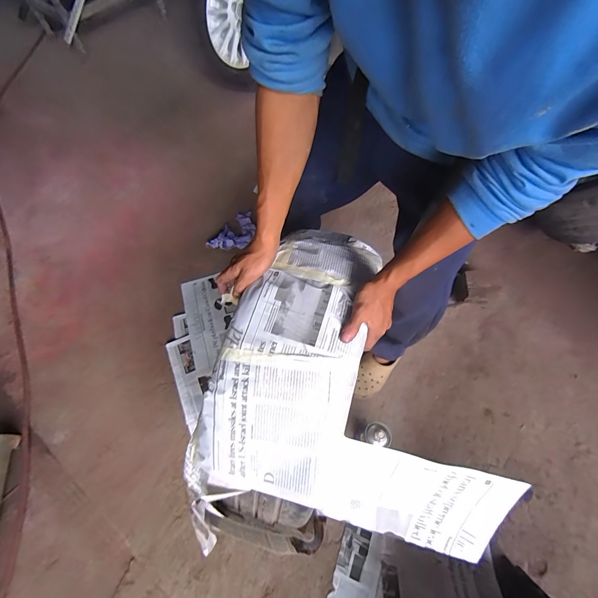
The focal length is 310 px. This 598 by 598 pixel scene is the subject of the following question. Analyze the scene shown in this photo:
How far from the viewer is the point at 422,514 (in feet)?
1.632

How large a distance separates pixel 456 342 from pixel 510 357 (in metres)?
0.197

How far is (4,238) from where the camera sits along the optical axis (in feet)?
4.601

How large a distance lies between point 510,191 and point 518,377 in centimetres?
96.2

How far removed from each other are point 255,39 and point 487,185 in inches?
10.74

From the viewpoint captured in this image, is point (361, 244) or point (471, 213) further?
point (361, 244)

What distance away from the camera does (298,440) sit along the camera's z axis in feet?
1.338

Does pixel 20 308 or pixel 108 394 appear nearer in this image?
pixel 108 394

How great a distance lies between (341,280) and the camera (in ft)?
1.558

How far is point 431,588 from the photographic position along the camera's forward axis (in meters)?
0.767

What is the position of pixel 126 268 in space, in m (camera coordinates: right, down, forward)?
(-0.761, -0.136, 1.368)

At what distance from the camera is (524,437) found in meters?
0.967

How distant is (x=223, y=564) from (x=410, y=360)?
0.791 meters

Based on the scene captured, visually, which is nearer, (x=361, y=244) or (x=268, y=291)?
(x=268, y=291)

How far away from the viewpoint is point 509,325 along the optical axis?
3.724 ft

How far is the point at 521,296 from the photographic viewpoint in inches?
47.77

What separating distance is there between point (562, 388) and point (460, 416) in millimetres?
355

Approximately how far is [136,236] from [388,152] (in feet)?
4.388

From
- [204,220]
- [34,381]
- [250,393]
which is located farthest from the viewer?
[204,220]

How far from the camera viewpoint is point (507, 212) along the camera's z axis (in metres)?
0.326

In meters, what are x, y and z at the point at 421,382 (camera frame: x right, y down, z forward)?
(0.402, 0.273, 1.017)

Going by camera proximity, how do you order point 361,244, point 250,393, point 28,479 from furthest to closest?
point 28,479 → point 361,244 → point 250,393

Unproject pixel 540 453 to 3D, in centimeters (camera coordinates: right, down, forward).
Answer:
(72.5, 46.5, 93.3)
